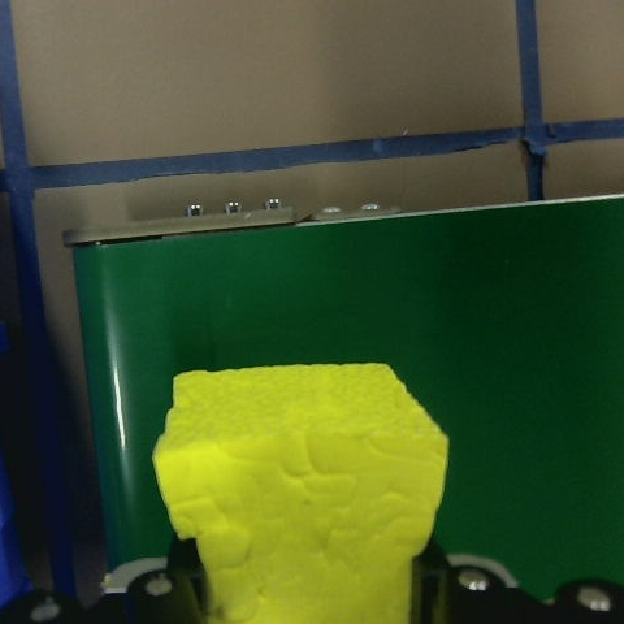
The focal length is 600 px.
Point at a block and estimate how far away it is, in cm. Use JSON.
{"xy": [300, 473], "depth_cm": 12.1}
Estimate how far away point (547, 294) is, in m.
0.220
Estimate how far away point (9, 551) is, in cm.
25.3
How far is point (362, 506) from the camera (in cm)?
12.2
